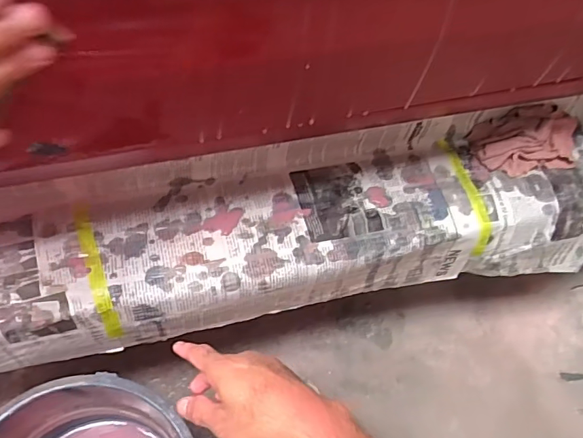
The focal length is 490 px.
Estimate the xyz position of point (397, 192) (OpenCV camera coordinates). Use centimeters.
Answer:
(14.0, -3.4, 65.0)

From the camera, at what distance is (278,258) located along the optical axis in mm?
587

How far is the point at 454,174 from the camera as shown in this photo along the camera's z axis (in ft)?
2.20

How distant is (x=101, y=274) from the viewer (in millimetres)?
543

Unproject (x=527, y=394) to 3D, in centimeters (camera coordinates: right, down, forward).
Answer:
(39.0, 29.1, 80.7)

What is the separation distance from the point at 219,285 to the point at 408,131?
32.9 cm

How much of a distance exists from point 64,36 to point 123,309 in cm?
31.2

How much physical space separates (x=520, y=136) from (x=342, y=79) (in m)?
0.33

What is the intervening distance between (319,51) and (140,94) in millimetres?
152

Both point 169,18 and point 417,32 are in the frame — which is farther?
point 417,32

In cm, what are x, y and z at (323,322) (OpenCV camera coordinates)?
(5.8, 18.9, 88.0)

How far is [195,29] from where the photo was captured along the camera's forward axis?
1.192 ft

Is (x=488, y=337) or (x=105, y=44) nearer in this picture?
(x=105, y=44)

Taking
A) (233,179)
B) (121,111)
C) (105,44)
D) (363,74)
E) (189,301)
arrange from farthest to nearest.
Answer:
(233,179) > (189,301) > (363,74) > (121,111) > (105,44)

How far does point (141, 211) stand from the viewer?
59.4cm

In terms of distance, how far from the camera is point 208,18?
360 mm

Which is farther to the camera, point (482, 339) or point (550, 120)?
point (482, 339)

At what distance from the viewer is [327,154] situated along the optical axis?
67.0 centimetres

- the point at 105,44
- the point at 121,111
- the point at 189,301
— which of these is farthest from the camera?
the point at 189,301

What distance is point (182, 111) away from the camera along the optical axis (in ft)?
1.39

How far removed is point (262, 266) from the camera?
1.906 feet

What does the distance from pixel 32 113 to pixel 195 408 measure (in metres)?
0.29

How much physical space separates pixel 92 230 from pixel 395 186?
15.34 inches
